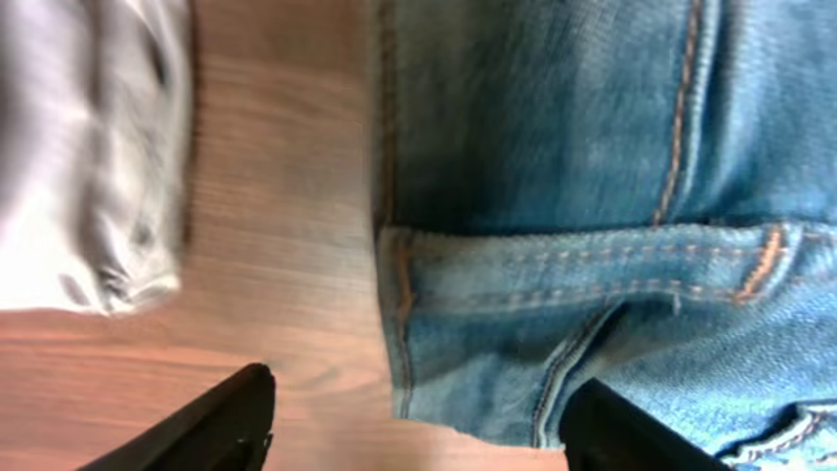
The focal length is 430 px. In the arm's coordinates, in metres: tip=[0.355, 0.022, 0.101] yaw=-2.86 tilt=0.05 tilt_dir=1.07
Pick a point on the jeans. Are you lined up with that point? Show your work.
Jeans: at (606, 136)
Going straight down, the gripper lands at: (429, 195)
Offset right in the picture ≈ 0.073 m
Offset up in the picture ≈ 0.029 m
Picture right, in the arm's axes = (cos(yaw), sin(yaw)) = (cos(-2.86), sin(-2.86)) = (-0.961, -0.278)
Picture up, in the arm's axes = (-sin(yaw), cos(yaw)) = (0.278, -0.961)
Move = offset right · picture right + offset up · picture up = 0.073 · (-0.961, -0.278) + 0.029 · (0.278, -0.961) = (-0.062, -0.048) m
Target = tip + move = (0.355, 0.022) + (-0.062, -0.048) = (0.293, -0.026) m
Distance to move = √((-0.062)² + (-0.048)²) = 0.078 m
Lined up (within 0.02 m)? 0.078 ≥ 0.02, so no
